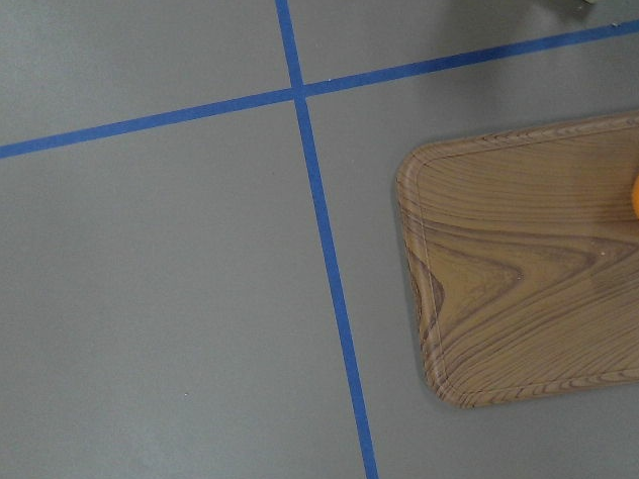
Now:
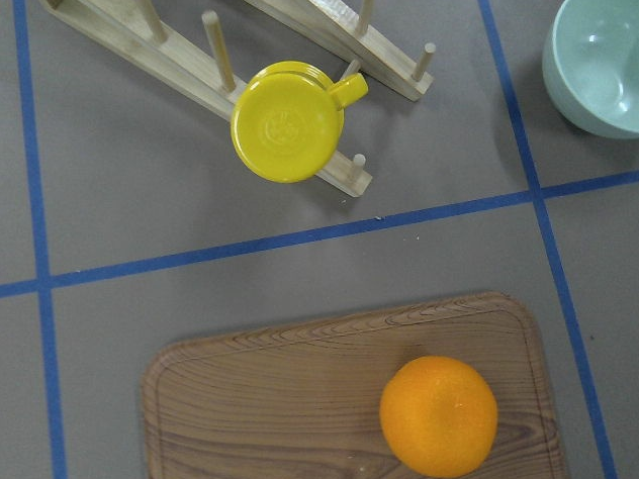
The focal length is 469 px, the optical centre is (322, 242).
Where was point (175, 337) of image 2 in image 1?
[422, 140]
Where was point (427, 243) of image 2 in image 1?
out of view
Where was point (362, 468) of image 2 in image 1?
[603, 252]
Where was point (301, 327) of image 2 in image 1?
[546, 128]
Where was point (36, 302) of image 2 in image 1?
[294, 108]
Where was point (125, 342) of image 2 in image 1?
[377, 145]
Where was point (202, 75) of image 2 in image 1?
out of view
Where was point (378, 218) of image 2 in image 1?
[614, 25]
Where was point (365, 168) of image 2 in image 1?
out of view
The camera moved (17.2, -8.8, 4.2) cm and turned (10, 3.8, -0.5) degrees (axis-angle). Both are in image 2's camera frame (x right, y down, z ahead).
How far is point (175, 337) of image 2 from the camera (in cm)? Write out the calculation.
In image 1: (422, 140)
Lens distortion: small
Without the rotation = (422, 140) rotated by (-10, -3.8, 0.5) degrees = (389, 225)
Shift in x = 389 - 175 = 214 px
Pixels from centre = 389 - 322 = 67 px
Depth = (focal length * move right - pixels from centre * move ahead) / shift = (469 * 17.2 - 67 * 4.2) / 214 = (8066.8 - 281.4) / 214 = 7785.4 / 214 = 36.4 cm
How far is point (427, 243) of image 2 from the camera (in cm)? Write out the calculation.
In image 1: out of view, so can't triangulate
Depth ≈ 38.9 cm
